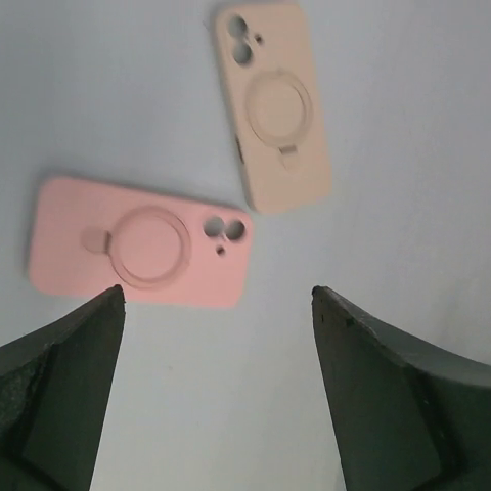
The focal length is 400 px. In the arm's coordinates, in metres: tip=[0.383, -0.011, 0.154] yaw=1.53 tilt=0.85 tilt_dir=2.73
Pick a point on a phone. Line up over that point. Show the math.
Phone: pixel (171, 250)
Going straight down, the gripper lands at: (142, 256)
Gap right in the picture ≈ 0.020 m
Gap up in the picture ≈ 0.004 m
Picture right, in the arm's axes = (cos(yaw), sin(yaw)) = (cos(1.53), sin(1.53)) = (0.041, 0.999)
Picture up, in the arm's axes = (-sin(yaw), cos(yaw)) = (-0.999, 0.041)
Move = gap right * picture right + gap up * picture up = 0.020 * (0.041, 0.999) + 0.004 * (-0.999, 0.041) = (-0.003, 0.020) m
Goal = tip + move = (0.383, -0.011) + (-0.003, 0.020) = (0.380, 0.009) m
Length of the move = sqrt((-0.003)^2 + 0.020^2) = 0.02022 m
Lined up before moving (within 0.02 m)? 0.02022 >= 0.02, so no
